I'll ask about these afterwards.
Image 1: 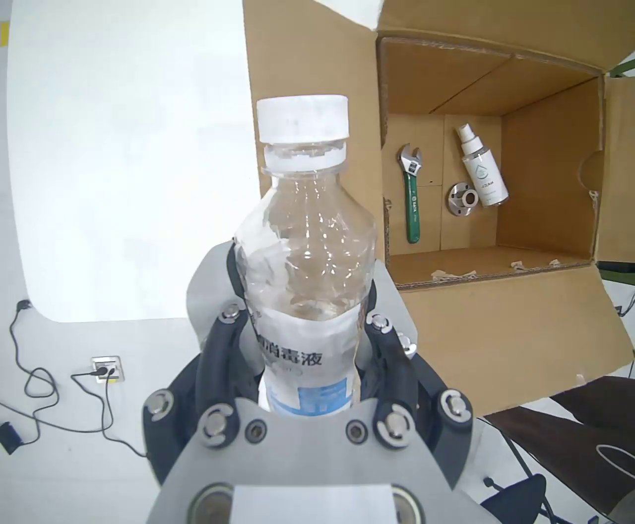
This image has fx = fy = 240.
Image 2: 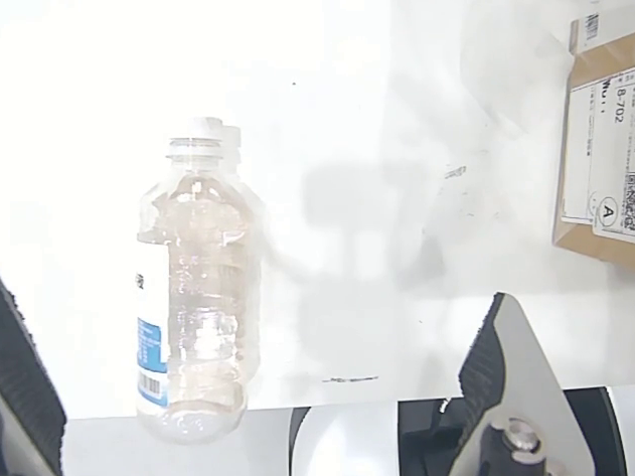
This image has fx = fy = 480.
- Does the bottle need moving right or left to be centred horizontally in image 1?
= left
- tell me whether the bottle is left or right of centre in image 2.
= left
